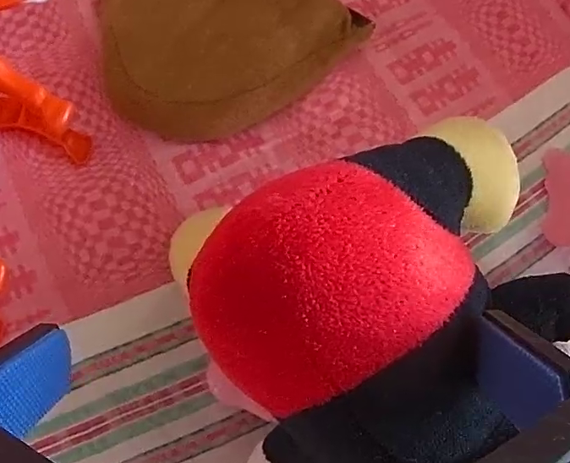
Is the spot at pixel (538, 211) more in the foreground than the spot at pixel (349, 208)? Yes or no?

No.

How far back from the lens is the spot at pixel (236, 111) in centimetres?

Approximately 24.9 centimetres.

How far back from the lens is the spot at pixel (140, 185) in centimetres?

Approximately 25.3 centimetres.

